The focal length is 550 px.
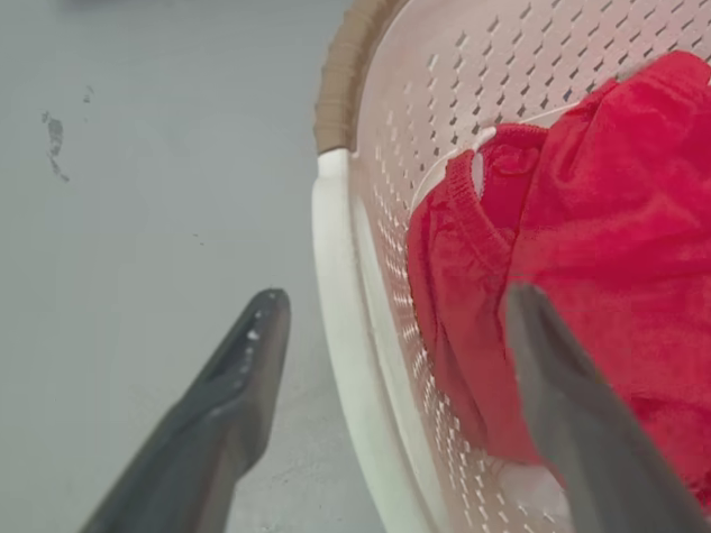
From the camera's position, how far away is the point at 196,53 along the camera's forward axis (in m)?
0.378

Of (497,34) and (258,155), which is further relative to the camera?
(258,155)

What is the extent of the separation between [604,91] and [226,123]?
0.773ft

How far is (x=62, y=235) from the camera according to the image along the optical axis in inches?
15.26

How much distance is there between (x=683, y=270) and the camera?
0.250m

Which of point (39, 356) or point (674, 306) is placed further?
point (39, 356)

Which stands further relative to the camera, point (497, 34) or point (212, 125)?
point (212, 125)

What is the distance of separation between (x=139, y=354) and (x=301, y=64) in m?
0.216

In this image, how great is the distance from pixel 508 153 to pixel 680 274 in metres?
0.109

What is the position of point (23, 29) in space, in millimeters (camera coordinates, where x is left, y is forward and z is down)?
(233, 404, -167)

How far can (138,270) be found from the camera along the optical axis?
0.375 metres

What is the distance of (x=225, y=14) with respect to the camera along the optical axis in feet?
1.232

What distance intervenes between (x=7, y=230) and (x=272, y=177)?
7.44 inches

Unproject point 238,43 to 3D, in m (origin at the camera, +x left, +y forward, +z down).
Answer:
(0.077, 0.373, -0.149)

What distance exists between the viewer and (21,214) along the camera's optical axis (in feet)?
1.293

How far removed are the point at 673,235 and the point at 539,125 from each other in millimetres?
94

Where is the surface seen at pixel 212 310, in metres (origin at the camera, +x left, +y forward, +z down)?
(0.091, 0.364, 0.028)

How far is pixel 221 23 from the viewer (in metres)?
0.376

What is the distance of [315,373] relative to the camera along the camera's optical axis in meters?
0.335

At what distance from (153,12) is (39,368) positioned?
0.822 feet

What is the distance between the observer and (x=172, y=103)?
380mm
